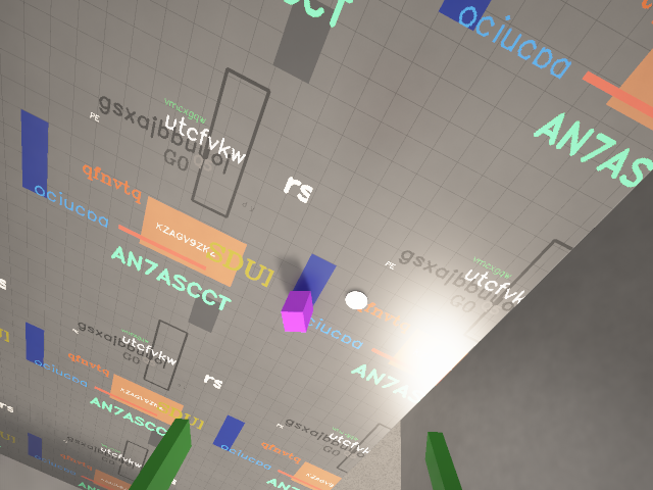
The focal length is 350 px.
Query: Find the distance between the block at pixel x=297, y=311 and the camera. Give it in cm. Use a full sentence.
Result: The distance from the camera to the block at pixel x=297, y=311 comes out to 32.2 cm.
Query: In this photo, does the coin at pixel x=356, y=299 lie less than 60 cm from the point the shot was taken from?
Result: yes
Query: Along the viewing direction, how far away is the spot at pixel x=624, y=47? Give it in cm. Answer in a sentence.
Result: The depth at the spot at pixel x=624, y=47 is 21.8 cm.
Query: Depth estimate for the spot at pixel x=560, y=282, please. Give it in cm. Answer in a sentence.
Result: The spot at pixel x=560, y=282 is at a depth of 76.3 cm.
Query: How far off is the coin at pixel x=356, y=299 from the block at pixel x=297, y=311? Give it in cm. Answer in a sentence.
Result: The estimated distance from the coin at pixel x=356, y=299 to the block at pixel x=297, y=311 is 6.0 cm.
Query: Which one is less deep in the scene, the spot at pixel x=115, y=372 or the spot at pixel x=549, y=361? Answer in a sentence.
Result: In this photo, of the spot at pixel x=115, y=372 and the spot at pixel x=549, y=361, the one closer to the camera is the spot at pixel x=115, y=372.
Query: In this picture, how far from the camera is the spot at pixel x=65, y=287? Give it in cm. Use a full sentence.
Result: The distance from the camera to the spot at pixel x=65, y=287 comes out to 41.2 cm.
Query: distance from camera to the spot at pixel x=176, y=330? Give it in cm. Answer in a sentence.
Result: Seen from the camera, the spot at pixel x=176, y=330 lies at a depth of 41.2 cm.
